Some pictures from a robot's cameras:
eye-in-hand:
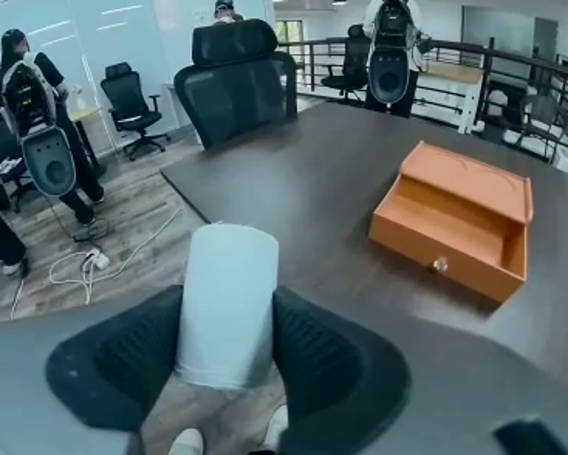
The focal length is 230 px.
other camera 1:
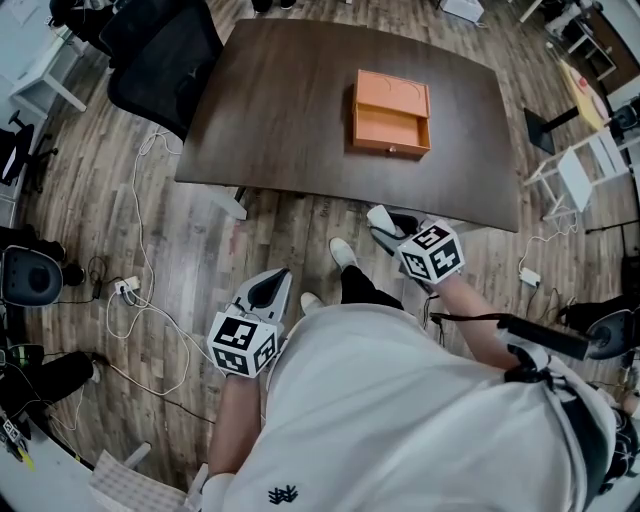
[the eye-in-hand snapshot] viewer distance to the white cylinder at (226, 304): 4 inches
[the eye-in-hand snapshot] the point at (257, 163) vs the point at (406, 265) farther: the point at (257, 163)
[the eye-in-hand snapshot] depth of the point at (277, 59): 32 inches
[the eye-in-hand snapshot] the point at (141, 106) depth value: 92 inches
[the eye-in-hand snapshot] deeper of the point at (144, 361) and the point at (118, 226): the point at (118, 226)
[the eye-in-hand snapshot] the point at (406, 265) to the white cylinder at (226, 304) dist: 14 inches
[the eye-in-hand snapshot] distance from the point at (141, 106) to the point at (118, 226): 73 inches
